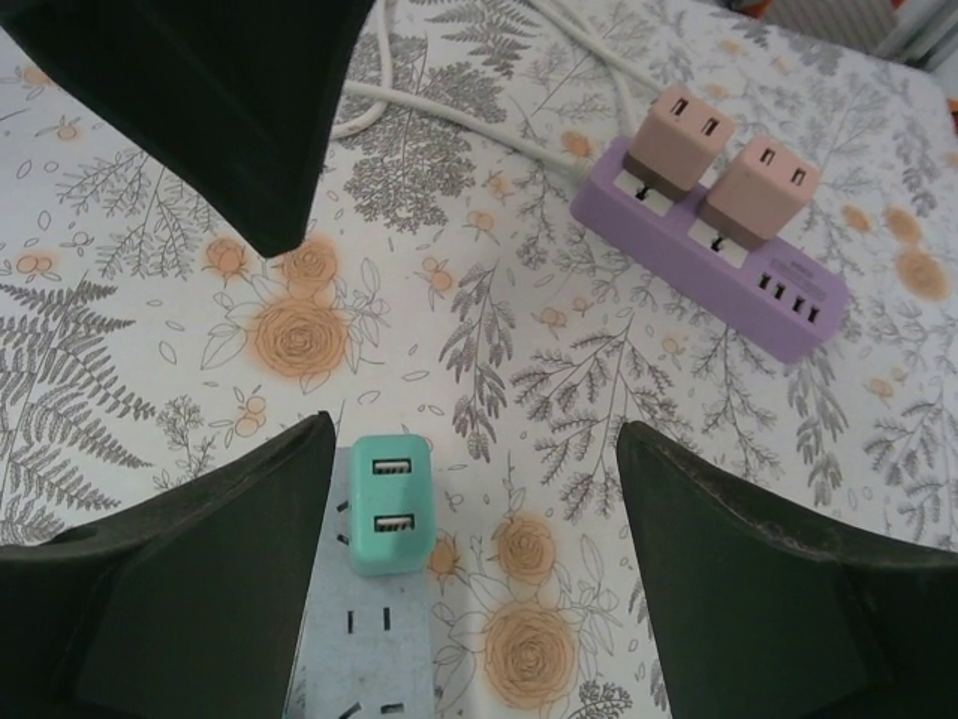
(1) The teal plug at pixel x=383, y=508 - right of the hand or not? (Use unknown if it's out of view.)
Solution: no
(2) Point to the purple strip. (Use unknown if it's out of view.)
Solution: x=777, y=285
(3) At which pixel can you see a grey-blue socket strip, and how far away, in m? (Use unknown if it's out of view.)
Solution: x=365, y=658, 0.205 m
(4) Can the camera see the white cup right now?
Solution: no
